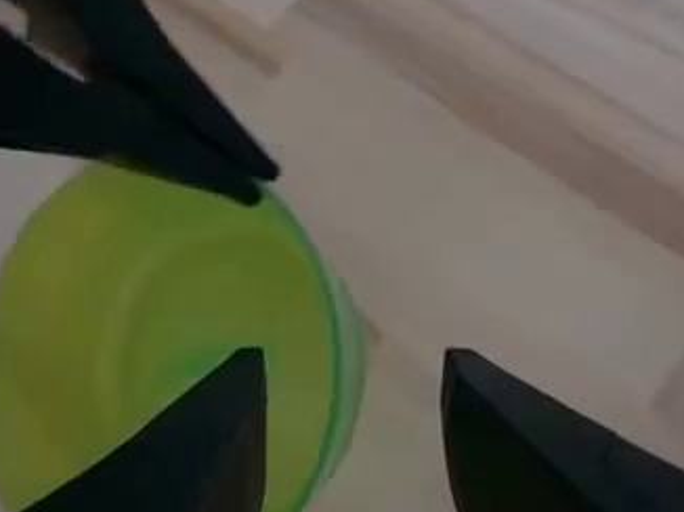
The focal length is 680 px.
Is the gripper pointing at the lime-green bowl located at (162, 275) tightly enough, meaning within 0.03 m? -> no
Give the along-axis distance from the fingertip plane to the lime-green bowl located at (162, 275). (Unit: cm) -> 10.8 cm
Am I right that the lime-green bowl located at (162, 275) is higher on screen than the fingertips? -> yes
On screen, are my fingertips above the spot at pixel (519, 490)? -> yes
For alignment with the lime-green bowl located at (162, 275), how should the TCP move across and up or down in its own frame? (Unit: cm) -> 5.2 cm to the left / 2.8 cm down
